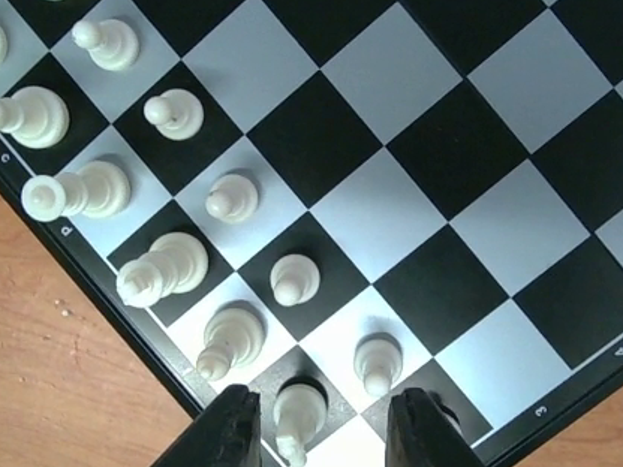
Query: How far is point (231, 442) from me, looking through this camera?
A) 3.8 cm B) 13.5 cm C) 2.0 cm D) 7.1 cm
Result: D
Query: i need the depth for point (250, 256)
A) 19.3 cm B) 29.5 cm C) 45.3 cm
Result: A
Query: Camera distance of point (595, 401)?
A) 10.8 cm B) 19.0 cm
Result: B
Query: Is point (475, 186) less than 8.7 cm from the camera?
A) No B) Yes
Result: A
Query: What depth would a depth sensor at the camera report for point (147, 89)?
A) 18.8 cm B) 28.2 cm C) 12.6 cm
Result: A
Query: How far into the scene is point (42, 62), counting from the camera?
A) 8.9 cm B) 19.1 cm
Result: B
